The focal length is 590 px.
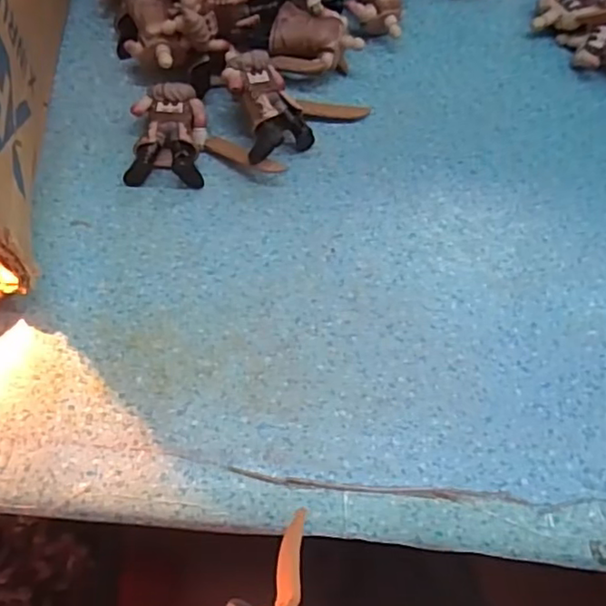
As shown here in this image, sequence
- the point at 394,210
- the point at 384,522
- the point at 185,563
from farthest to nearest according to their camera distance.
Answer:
the point at 185,563, the point at 394,210, the point at 384,522

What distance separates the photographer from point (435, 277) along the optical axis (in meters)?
0.286

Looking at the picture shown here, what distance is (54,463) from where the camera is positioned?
9.20 inches

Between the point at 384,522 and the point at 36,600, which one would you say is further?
the point at 36,600

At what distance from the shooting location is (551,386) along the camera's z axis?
0.271 meters

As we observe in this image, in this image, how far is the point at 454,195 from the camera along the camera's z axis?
1.005ft

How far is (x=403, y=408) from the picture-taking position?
25.9 centimetres

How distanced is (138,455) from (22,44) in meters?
0.187

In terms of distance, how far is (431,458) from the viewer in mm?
251

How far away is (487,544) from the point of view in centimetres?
24.2

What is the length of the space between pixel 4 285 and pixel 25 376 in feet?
0.131

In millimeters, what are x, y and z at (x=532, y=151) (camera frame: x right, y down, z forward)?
(121, -80, 322)

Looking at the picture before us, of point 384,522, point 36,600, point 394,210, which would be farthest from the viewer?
point 36,600

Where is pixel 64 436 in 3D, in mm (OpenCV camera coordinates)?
(-98, 55, 238)

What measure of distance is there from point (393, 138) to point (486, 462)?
0.551 feet

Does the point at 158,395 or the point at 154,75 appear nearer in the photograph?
the point at 158,395

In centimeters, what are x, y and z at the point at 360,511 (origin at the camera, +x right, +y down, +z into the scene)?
(2.2, 8.3, 24.1)

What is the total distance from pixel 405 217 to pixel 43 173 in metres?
0.182

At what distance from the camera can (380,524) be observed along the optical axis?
9.45 inches

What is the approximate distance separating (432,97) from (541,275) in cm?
11.5

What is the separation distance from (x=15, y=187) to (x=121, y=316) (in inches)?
2.77

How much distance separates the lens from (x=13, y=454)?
233mm

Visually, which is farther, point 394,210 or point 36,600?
point 36,600
